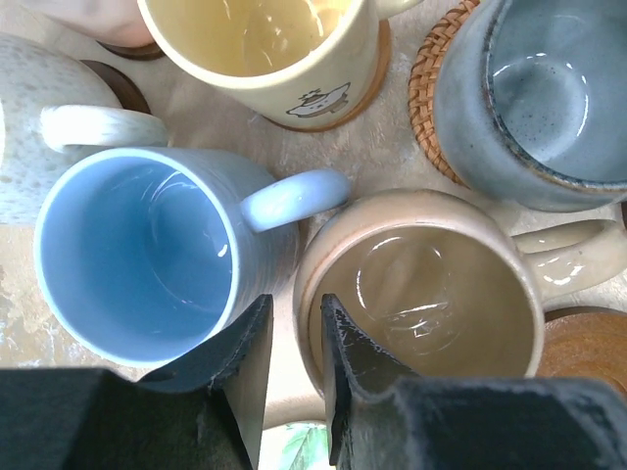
> If the light blue cup near (160, 242) were slid right in the camera's view with the gripper held still, would the two get closer?
yes
> If the image were flipped so that left becomes right, which side of the tan ceramic mug near (423, 269) would the light blue cup near (160, 242) be on, right or left?
right
